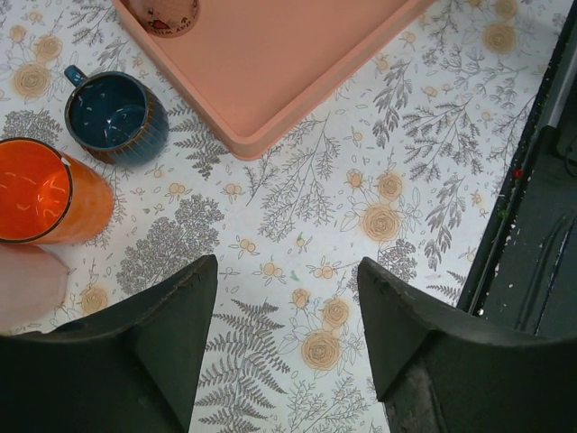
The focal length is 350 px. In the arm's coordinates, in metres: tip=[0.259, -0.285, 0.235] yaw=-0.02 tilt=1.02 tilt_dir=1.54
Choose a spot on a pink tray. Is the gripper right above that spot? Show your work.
Pink tray: pixel (257, 62)
Where the gripper would land: (282, 270)
Offset right in the picture ~ -0.031 m
Offset up in the picture ~ 0.219 m
Picture right, in the arm's axes = (cos(yaw), sin(yaw)) = (cos(-0.02), sin(-0.02)) = (1.000, -0.020)
Picture up, in the arm's axes = (-sin(yaw), cos(yaw)) = (0.020, 1.000)
Move = offset right * picture right + offset up * picture up = -0.031 * (1.000, -0.020) + 0.219 * (0.020, 1.000) = (-0.027, 0.220) m
Goal = tip + move = (0.259, -0.285) + (-0.027, 0.220) = (0.232, -0.065) m
Distance to move = sqrt((-0.027)**2 + 0.220**2) = 0.222 m
Lined up (within 0.02 m)? 0.222 >= 0.02, so no
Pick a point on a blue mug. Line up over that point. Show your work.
Blue mug: pixel (117, 119)
Where the gripper would land: (282, 270)
Offset right in the picture ~ -0.179 m
Offset up in the picture ~ 0.155 m
Picture right, in the arm's axes = (cos(yaw), sin(yaw)) = (cos(-0.02), sin(-0.02)) = (1.000, -0.020)
Picture up, in the arm's axes = (-sin(yaw), cos(yaw)) = (0.020, 1.000)
Move = offset right * picture right + offset up * picture up = -0.179 * (1.000, -0.020) + 0.155 * (0.020, 1.000) = (-0.176, 0.159) m
Goal = tip + move = (0.259, -0.285) + (-0.176, 0.159) = (0.083, -0.126) m
Distance to move = sqrt((-0.176)**2 + 0.159**2) = 0.237 m
Lined up before moving (within 0.02 m)? 0.237 >= 0.02, so no
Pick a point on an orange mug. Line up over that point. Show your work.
Orange mug: pixel (55, 200)
Where the gripper would land: (282, 270)
Offset right in the picture ~ -0.237 m
Offset up in the picture ~ 0.066 m
Picture right, in the arm's axes = (cos(yaw), sin(yaw)) = (cos(-0.02), sin(-0.02)) = (1.000, -0.020)
Picture up, in the arm's axes = (-sin(yaw), cos(yaw)) = (0.020, 1.000)
Move = offset right * picture right + offset up * picture up = -0.237 * (1.000, -0.020) + 0.066 * (0.020, 1.000) = (-0.236, 0.071) m
Goal = tip + move = (0.259, -0.285) + (-0.236, 0.071) = (0.023, -0.214) m
Distance to move = sqrt((-0.236)**2 + 0.071**2) = 0.246 m
Lined up before moving (within 0.02 m)? 0.246 >= 0.02, so no
